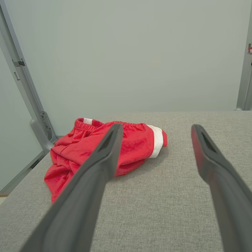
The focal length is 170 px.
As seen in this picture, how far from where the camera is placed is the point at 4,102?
0.70 metres

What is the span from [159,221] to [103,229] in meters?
0.07

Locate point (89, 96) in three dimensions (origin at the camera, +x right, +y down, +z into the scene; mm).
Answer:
(-167, -141, 828)

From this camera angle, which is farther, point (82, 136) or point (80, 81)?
point (80, 81)

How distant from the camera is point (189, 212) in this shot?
20.4 cm

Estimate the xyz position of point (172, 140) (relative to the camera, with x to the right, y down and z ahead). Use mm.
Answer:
(92, 28, 328)

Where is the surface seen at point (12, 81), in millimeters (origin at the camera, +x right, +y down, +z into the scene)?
(-453, -179, 729)

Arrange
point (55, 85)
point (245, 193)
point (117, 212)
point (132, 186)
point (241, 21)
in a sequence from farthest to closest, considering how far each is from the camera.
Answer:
1. point (55, 85)
2. point (241, 21)
3. point (132, 186)
4. point (117, 212)
5. point (245, 193)

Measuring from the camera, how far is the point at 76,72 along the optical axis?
0.78 m

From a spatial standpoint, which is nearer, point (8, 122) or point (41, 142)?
point (8, 122)

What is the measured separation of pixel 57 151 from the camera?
332 mm

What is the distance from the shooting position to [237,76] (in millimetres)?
608

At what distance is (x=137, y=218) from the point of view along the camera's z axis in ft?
0.70

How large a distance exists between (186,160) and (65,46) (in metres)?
0.70

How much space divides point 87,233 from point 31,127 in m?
0.86

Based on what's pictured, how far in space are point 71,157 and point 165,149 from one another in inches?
6.36

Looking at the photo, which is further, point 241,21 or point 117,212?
point 241,21

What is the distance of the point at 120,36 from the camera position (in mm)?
656

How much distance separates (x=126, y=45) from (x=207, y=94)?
0.39 m

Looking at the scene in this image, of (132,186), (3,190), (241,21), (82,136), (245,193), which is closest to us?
(245,193)

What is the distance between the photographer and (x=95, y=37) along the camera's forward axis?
0.68m

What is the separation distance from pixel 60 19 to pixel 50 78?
0.854ft

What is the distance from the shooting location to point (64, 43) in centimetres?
73.1
